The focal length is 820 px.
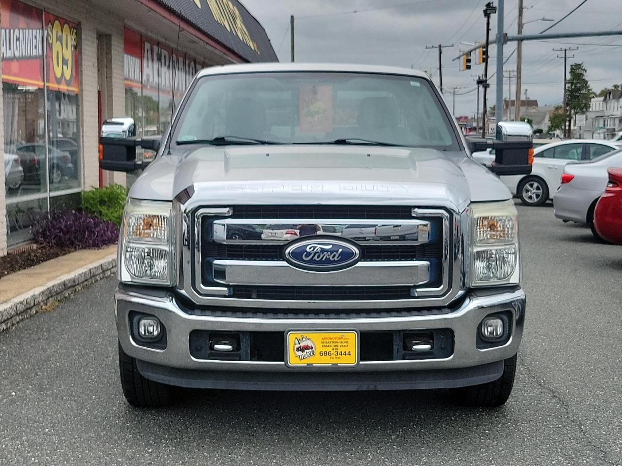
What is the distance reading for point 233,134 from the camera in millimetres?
5051

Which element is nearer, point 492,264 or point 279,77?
point 492,264

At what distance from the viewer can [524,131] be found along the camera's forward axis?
520 cm

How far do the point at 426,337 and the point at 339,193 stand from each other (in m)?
0.78

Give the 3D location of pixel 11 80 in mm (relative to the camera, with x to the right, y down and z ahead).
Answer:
(-3598, -1837, 9820)

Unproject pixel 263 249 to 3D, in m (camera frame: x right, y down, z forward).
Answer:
(-0.22, 0.07, 3.71)

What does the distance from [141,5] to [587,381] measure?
9287 mm

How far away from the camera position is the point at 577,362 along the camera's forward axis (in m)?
5.43

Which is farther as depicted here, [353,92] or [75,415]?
[353,92]

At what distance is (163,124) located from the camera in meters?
17.9

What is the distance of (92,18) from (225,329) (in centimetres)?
1013

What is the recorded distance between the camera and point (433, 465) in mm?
3680

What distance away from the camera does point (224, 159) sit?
4.29 metres

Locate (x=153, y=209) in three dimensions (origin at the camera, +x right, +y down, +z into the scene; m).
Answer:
(-0.73, -0.11, 3.81)

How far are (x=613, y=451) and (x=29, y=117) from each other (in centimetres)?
873

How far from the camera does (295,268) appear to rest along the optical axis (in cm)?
369

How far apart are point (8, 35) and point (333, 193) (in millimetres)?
7445

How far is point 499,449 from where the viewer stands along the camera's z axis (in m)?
3.86

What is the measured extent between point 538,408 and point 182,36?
12.6m

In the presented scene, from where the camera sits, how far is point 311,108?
17.0ft
